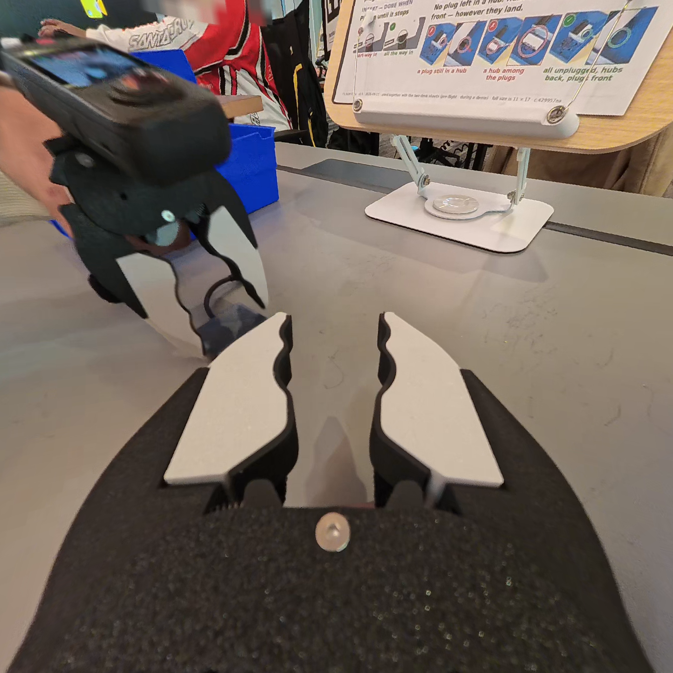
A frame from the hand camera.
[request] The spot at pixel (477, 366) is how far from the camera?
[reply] 0.219 metres
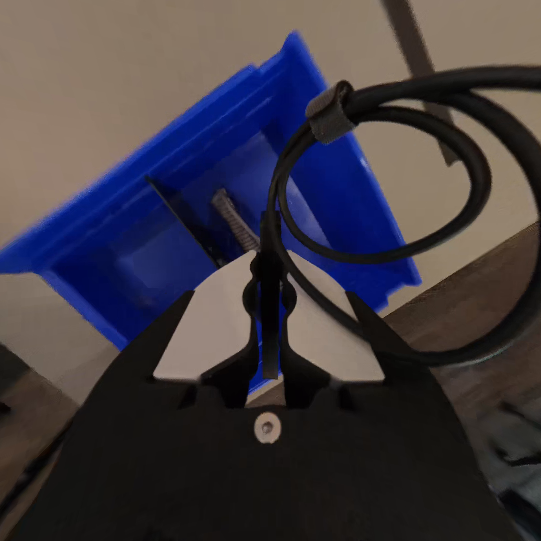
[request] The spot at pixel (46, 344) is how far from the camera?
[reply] 0.288 metres
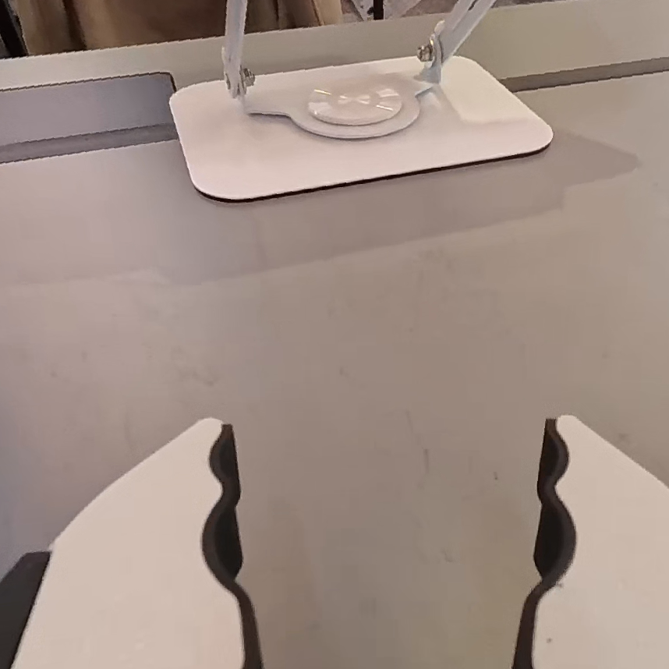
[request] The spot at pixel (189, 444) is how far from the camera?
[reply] 0.115 metres
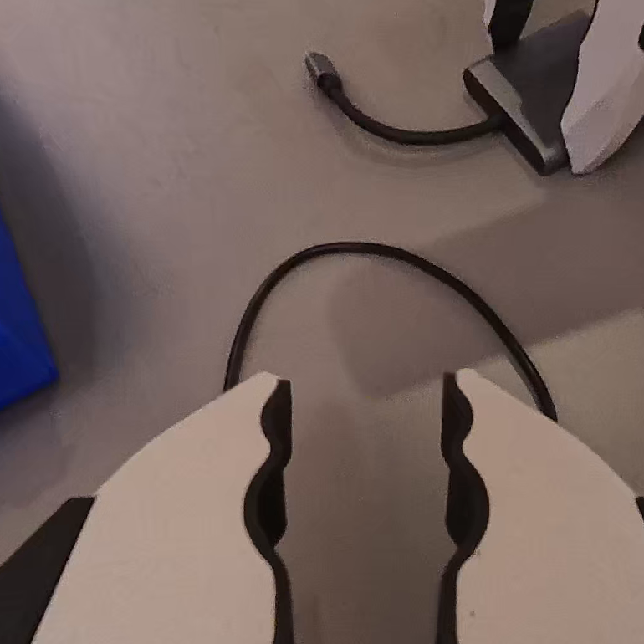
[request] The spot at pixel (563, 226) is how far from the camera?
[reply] 0.235 metres
